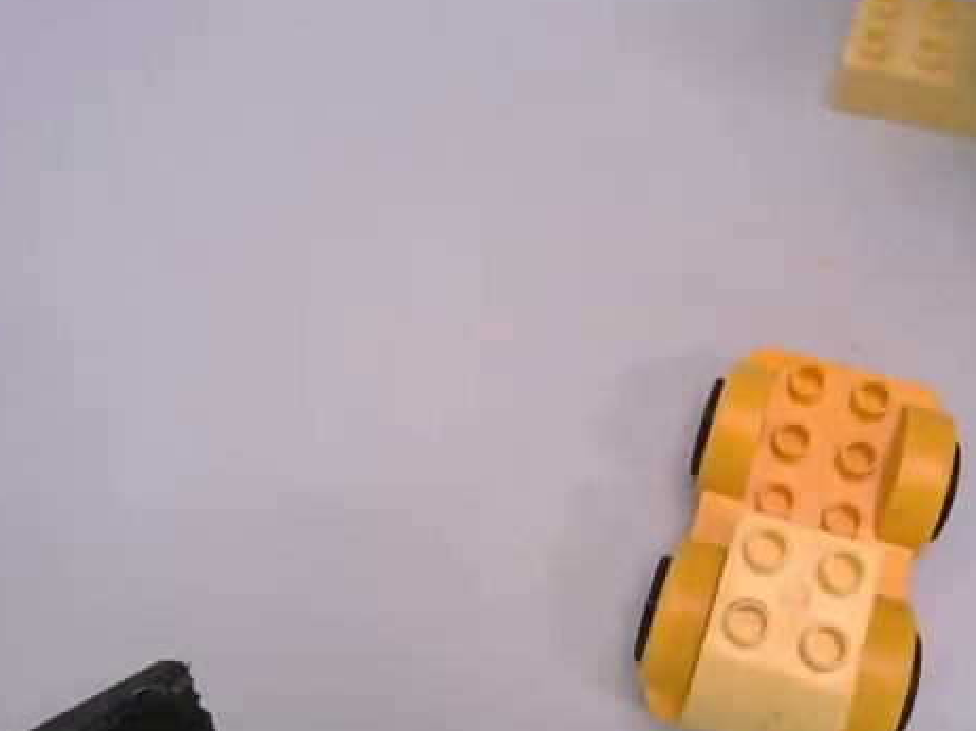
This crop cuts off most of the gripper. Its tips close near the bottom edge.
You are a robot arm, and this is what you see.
<question>I'm teleoperating. How do I nudge the gripper in its own frame to get to the light yellow block located at column 922, row 64? Roughly is fine.</question>
<answer>0.09 m right, 0.06 m up, 0.19 m forward.</answer>
